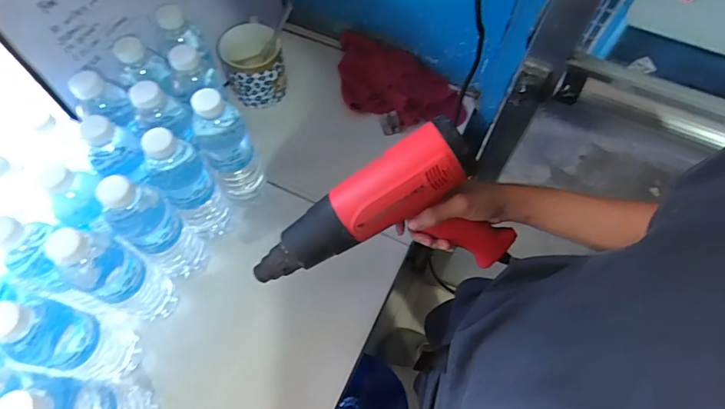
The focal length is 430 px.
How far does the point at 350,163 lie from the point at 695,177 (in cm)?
49.3

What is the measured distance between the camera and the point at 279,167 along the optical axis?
0.71 metres

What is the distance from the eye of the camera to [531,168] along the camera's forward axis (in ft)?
5.36

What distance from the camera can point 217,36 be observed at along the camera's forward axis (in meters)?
0.65

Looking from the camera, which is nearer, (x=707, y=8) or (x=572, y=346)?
(x=572, y=346)

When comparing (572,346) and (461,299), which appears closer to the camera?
(572,346)

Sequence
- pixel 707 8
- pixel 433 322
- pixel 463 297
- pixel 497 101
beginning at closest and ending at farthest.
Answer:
pixel 707 8
pixel 463 297
pixel 497 101
pixel 433 322

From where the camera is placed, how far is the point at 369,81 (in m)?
0.70

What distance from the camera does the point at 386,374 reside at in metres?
1.02

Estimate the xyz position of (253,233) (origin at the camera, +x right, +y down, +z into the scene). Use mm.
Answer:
(-153, 40, 607)

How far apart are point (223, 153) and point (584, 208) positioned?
40.2 cm

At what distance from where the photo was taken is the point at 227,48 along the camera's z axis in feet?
2.13

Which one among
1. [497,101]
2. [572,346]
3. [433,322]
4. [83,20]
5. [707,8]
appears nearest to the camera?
[572,346]

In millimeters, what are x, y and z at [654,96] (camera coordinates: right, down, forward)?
(340, -126, 505)

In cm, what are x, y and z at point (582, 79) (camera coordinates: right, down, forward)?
(25.6, -14.5, 50.5)

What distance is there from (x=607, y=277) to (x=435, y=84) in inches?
17.67

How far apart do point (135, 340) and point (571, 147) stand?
5.143ft

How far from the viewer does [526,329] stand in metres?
0.40

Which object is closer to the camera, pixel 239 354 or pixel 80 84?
pixel 80 84

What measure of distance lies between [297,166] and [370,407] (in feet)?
1.90

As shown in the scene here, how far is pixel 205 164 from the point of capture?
0.51 metres

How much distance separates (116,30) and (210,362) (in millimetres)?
406

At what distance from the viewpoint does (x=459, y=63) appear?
0.69m
